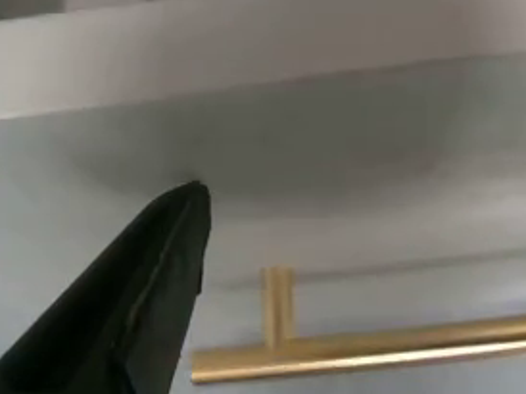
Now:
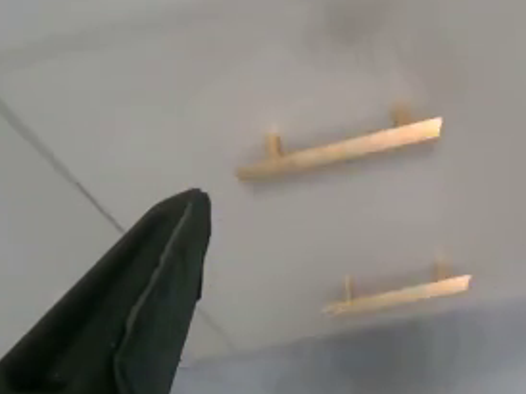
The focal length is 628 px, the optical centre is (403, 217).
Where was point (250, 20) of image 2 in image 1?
out of view
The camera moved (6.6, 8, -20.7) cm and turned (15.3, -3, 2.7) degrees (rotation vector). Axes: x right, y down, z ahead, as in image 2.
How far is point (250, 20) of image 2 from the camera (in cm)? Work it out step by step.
Same point in image 1: out of view, so can't triangulate
Depth: about 38.9 cm
